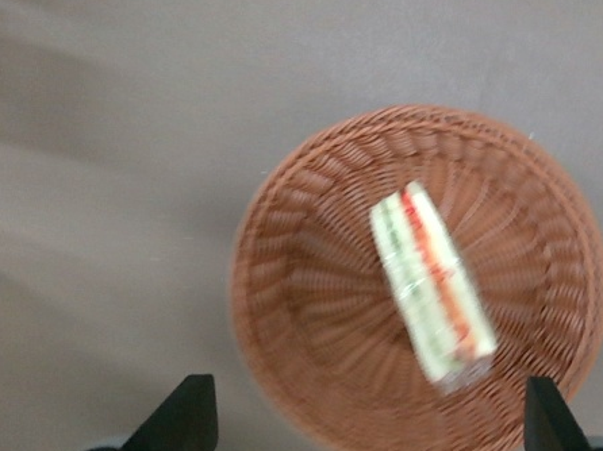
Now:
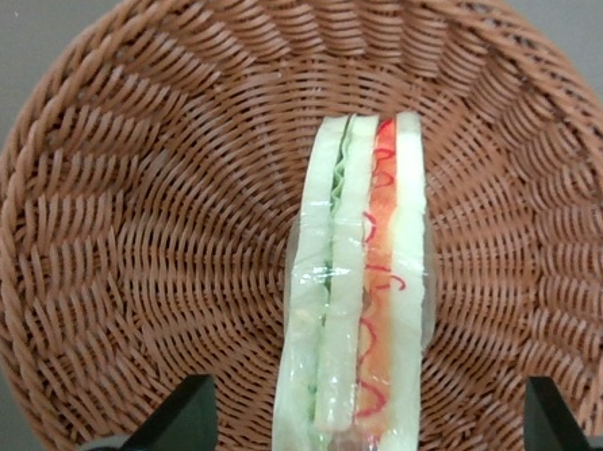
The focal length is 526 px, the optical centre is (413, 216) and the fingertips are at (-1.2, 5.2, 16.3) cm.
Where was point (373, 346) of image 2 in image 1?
[450, 308]
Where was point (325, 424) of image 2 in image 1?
[445, 352]
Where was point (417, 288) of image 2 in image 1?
[458, 271]
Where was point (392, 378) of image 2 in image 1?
[466, 317]
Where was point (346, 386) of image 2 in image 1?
[447, 331]
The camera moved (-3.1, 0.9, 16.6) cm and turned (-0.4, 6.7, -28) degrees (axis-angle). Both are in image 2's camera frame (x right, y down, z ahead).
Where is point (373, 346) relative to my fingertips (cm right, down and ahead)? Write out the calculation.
Same point in image 1: (450, 308)
Lens distortion: small
With the camera's turn undone = (450, 308) rotated by (0.4, -6.7, 28) degrees = (344, 297)
Disparity in y = 297 - 346 = -49 px
Pixels from centre = 297 - 216 = 81 px
Depth = (focal length * move down - pixels from centre * move ahead) / disparity = (526 * 0.9 - 81 * 16.6) / (-49) = (473.4 - 1344.6) / (-49) = -871.2 / (-49) = 17.8 cm
Right of the camera = (x - centre x) * depth / focal length = (373 - 413) * 17.8 / 526 = -1.4 cm
Down from the camera = (y - centre y) * depth / focal length = (346 - 216) * 17.8 / 526 = 4.4 cm
Offset = (right, down, depth) - fingertips = (-1.4, 4.4, 17.8) - (-1.2, 5.2, 16.3) = (-0.2, -0.8, 1.5) cm
Between the fingers? maybe
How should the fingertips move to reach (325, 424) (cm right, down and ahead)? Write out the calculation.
Same point in image 1: (445, 352)
Lens distortion: small
With the camera's turn undone = (445, 352) rotated by (0.4, -6.7, 28) degrees = (319, 333)
Disparity in y = 333 - 424 = -91 px
Pixels from centre = 333 - 216 = 117 px
Depth = (focal length * move down - pixels from centre * move ahead) / disparity = (526 * 0.9 - 117 * 16.6) / (-91) = (473.4 - 1942.2) / (-91) = -1468.8 / (-91) = 16.1 cm
Right of the camera = (x - centre x) * depth / focal length = (325 - 413) * 16.1 / 526 = -2.7 cm
Down from the camera = (y - centre y) * depth / focal length = (424 - 216) * 16.1 / 526 = 6.4 cm
Offset = (right, down, depth) - fingertips = (-2.7, 6.4, 16.1) - (-1.2, 5.2, 16.3) = (-1.5, 1.2, -0.2) cm
Between the fingers? maybe
